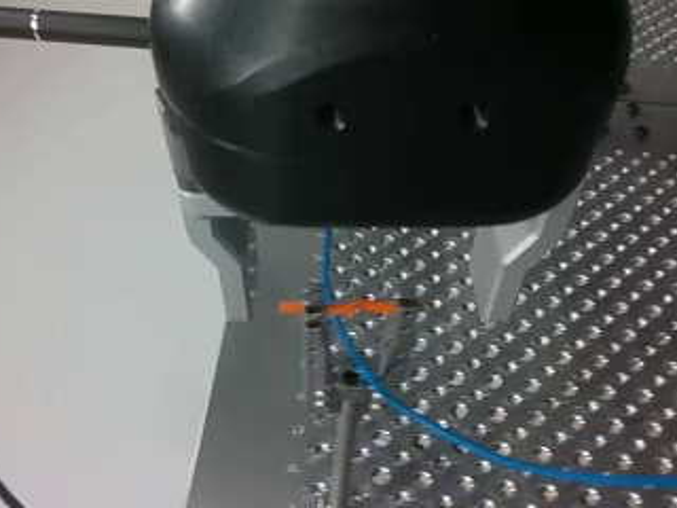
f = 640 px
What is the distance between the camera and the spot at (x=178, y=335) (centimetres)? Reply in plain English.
The estimated depth of the spot at (x=178, y=335) from the camera is 37.2 cm.
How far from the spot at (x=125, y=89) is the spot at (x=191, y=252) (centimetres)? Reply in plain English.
A string stretched from the spot at (x=191, y=252) to the spot at (x=125, y=89) would measure 22.1 cm.
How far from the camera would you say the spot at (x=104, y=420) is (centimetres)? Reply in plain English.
The spot at (x=104, y=420) lies at roughly 33.4 cm from the camera.
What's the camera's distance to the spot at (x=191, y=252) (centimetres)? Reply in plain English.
The z-distance from the camera to the spot at (x=191, y=252) is 41.9 cm.
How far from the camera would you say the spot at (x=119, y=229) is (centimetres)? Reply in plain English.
Seen from the camera, the spot at (x=119, y=229) lies at a depth of 43.6 cm.
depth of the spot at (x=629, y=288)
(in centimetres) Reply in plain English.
The z-distance from the camera to the spot at (x=629, y=288) is 40.2 cm.
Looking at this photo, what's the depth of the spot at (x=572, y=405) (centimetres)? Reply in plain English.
In this image, the depth of the spot at (x=572, y=405) is roughly 34.6 cm.
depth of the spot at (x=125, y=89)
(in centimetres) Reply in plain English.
Relative to the camera, the spot at (x=125, y=89) sits at a depth of 56.3 cm.
